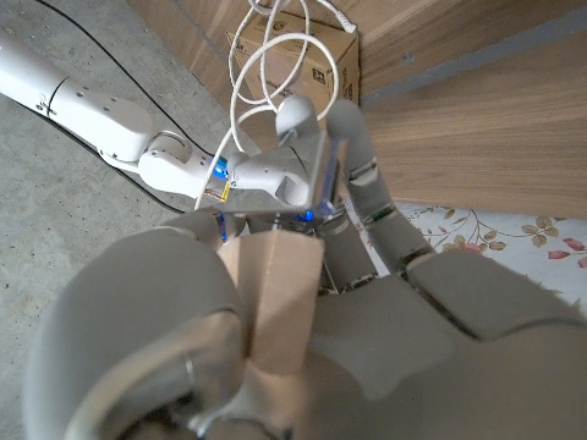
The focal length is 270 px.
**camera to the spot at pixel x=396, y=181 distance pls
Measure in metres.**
0.606

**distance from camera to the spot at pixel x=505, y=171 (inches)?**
16.5

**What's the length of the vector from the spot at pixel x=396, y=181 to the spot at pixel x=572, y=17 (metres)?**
0.362

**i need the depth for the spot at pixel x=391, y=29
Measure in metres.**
0.357

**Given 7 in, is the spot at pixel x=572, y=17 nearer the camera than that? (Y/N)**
N

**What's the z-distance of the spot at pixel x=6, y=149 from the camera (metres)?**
0.641

